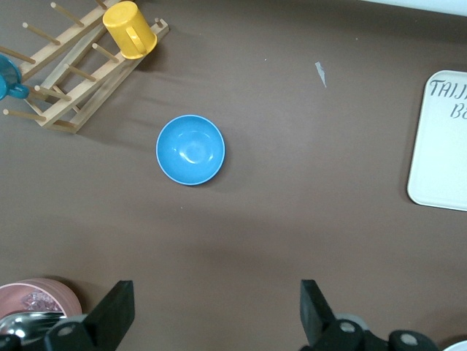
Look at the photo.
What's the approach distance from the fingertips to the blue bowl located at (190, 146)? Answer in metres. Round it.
0.43 metres.
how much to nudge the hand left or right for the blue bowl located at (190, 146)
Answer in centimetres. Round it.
Left by 8 centimetres.
